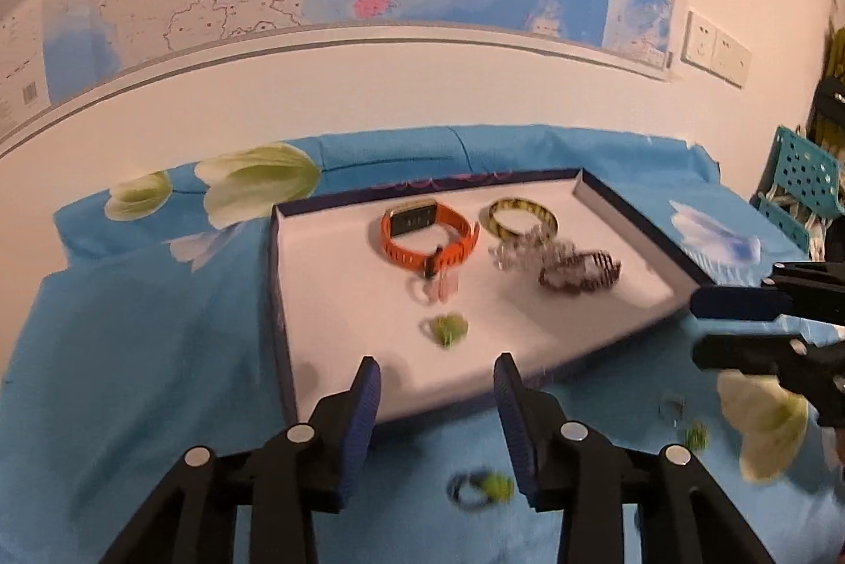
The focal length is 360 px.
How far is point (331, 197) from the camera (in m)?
0.264
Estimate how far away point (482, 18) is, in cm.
28.9
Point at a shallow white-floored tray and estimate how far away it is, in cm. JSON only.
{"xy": [350, 304], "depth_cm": 21.9}
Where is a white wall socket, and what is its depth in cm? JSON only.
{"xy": [699, 41], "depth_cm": 35.3}
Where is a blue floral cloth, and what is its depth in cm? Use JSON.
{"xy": [142, 354], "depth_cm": 16.6}
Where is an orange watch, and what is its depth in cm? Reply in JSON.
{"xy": [421, 214], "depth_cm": 27.1}
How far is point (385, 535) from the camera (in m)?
0.121
